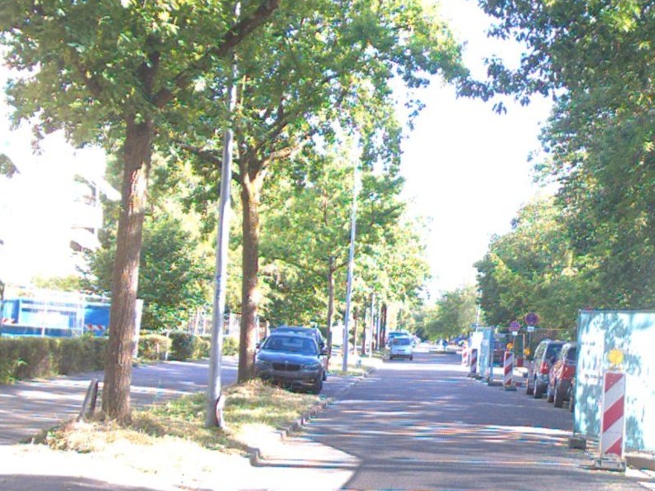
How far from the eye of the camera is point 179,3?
46.1 feet

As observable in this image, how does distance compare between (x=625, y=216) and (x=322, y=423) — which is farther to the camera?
(x=625, y=216)

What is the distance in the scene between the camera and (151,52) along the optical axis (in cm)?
1665

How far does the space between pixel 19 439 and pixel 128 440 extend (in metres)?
1.86

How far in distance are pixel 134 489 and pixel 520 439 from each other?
9130 millimetres

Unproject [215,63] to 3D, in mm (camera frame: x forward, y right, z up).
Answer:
(15978, -1275, 2010)

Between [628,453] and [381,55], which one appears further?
[381,55]

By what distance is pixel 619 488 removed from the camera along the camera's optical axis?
13935 millimetres

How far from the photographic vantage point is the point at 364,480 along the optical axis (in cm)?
1457

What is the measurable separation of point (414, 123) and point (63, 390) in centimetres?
870

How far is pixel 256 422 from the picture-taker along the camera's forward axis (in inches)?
835

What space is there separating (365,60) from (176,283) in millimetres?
26754

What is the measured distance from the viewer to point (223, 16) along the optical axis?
629 inches

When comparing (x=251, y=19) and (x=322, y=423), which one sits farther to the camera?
(x=322, y=423)

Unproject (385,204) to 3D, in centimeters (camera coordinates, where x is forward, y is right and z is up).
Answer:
(5657, 248, 163)

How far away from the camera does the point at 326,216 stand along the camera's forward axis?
56877 mm

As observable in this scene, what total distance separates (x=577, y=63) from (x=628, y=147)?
8.63m

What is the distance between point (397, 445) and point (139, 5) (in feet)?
24.2

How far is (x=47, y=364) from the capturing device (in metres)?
31.6

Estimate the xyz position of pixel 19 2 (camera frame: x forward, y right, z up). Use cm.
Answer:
(1402, -303, 230)

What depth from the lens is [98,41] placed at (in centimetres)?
1524

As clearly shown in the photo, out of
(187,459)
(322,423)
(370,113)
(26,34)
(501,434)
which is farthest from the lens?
(370,113)

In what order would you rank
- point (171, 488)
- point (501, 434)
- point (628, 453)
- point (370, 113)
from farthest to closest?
point (370, 113), point (501, 434), point (628, 453), point (171, 488)
